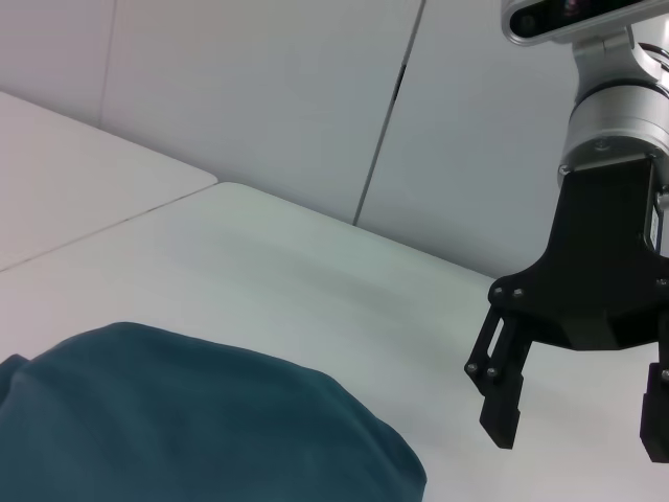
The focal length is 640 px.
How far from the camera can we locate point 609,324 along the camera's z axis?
0.274m

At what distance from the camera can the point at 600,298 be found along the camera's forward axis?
0.279 meters

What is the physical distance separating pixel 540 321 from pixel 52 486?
21.5cm

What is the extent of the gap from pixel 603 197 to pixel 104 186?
534 millimetres

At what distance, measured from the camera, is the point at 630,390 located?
0.593 meters

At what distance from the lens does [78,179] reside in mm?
689

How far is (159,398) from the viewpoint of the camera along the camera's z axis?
0.327 m

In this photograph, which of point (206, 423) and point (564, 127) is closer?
point (206, 423)

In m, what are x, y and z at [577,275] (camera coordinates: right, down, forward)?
(0.114, 0.009, 0.293)

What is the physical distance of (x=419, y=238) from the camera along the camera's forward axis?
0.789 m

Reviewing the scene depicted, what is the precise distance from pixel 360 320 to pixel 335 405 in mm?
240

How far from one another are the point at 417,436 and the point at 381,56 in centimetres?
45.8

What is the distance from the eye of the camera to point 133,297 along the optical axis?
50.5 centimetres

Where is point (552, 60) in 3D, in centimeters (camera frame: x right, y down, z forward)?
(23.8, -20.7, 68.0)

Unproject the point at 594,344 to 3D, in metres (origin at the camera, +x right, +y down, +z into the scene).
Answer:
(0.118, 0.040, 0.285)

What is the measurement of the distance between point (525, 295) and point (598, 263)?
1.43 inches

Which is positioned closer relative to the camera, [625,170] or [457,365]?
[625,170]

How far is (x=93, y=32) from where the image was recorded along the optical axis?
2.723ft

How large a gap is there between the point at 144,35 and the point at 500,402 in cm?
71.0

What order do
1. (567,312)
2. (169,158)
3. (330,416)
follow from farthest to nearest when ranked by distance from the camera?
1. (169,158)
2. (330,416)
3. (567,312)

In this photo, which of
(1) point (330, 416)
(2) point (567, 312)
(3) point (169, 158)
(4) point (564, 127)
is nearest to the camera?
(2) point (567, 312)

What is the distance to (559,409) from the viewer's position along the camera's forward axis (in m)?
0.528

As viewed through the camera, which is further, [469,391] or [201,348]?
[469,391]
